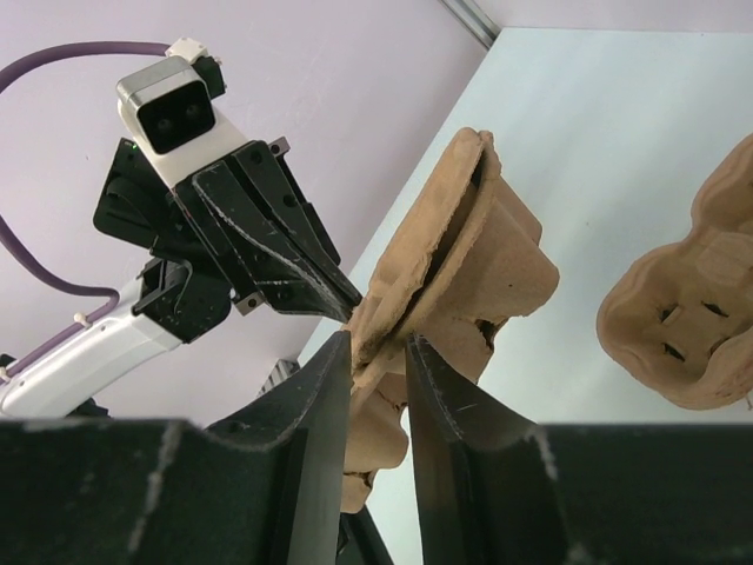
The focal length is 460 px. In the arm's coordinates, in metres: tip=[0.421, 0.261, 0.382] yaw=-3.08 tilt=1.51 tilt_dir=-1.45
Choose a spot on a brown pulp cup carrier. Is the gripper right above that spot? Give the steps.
Brown pulp cup carrier: at (438, 279)
Where the gripper would land: (715, 485)
Gap right in the picture ≈ 0.021 m (as if seen from straight overhead; perspective puts the point's pixel left of the landing spot)
Gap up in the picture ≈ 0.016 m
Picture right, in the arm's axes = (cos(yaw), sin(yaw)) = (cos(-3.08), sin(-3.08)) = (-0.998, -0.062)
Picture up, in the arm's axes = (-sin(yaw), cos(yaw)) = (0.062, -0.998)
Move = gap right × picture right + gap up × picture up = 0.021 × (-0.998, -0.062) + 0.016 × (0.062, -0.998) = (-0.020, -0.017) m
New position = tip + move = (0.421, 0.261) + (-0.020, -0.017) = (0.401, 0.244) m
Distance to move = √((-0.020)² + (-0.017)²) = 0.026 m
Lined up (within 0.02 m)? 0.026 ≥ 0.02, so no
